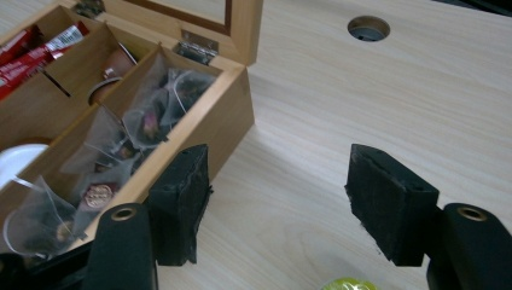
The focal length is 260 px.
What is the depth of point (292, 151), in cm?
24.2
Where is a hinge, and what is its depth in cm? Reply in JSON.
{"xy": [198, 48], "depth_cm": 21.1}
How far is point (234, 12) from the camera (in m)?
0.18
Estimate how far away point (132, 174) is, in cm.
17.4
